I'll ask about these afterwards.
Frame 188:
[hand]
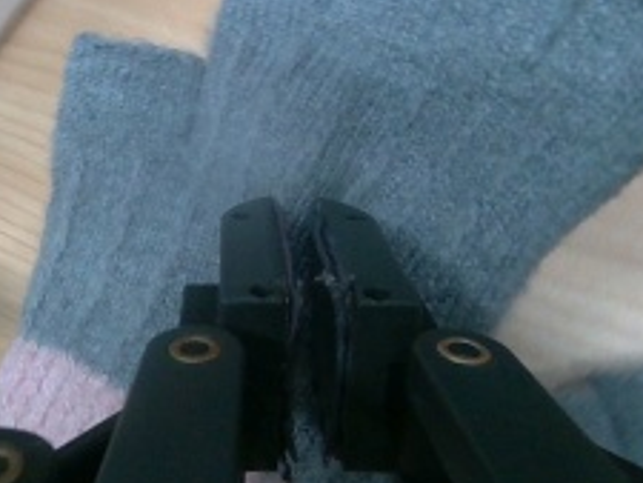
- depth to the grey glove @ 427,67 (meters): 0.151
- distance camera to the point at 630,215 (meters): 0.177
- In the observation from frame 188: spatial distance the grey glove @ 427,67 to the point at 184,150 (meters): 0.063
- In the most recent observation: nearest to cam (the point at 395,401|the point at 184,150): point at 395,401
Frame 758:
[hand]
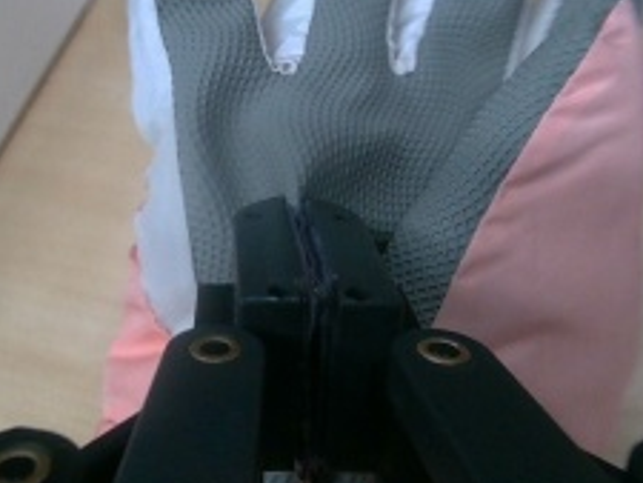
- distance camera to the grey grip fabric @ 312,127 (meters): 0.132
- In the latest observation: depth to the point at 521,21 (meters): 0.153
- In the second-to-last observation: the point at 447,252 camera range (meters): 0.133
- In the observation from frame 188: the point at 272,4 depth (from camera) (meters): 0.163
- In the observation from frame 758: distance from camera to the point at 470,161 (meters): 0.118
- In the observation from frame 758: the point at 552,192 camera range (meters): 0.116
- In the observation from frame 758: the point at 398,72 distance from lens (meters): 0.146
